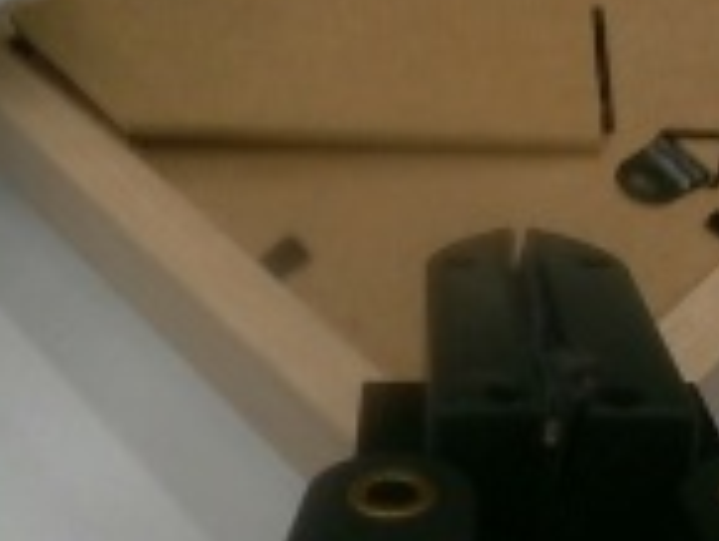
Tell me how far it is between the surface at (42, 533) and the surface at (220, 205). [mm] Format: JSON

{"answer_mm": 51}

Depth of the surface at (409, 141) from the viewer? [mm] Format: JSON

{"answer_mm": 154}

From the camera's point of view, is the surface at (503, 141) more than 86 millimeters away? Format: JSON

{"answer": true}

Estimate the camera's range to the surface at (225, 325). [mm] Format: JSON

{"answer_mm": 135}

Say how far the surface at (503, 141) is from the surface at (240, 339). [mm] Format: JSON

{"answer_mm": 48}

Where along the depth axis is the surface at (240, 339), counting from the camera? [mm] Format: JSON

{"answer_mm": 134}

